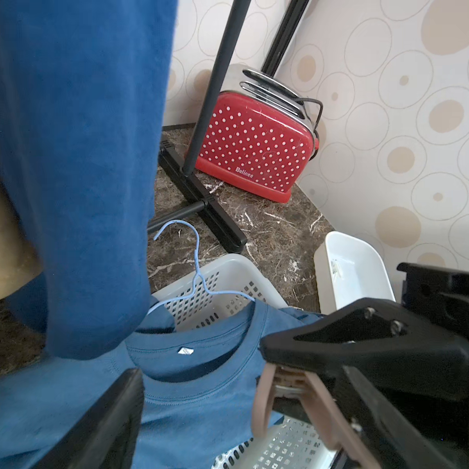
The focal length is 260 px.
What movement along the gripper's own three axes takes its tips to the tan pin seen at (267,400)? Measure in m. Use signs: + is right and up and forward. (0.012, -0.020, 0.006)
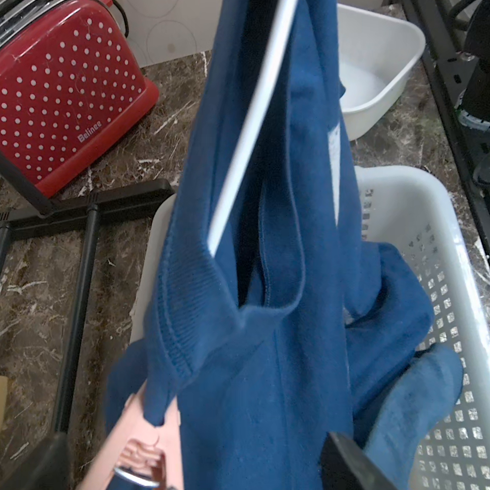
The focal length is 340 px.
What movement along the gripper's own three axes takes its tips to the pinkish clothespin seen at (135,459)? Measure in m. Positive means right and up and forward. (-0.018, -0.007, 0.002)
